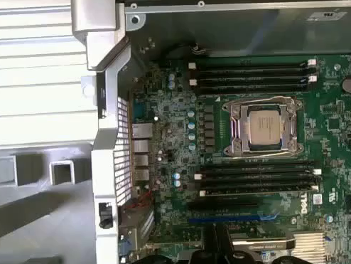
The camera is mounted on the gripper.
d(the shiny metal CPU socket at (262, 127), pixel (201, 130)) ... 0.077 meters
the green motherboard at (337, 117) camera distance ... 0.346 meters
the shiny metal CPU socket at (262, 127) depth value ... 0.345 meters
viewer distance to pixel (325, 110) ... 0.347 meters
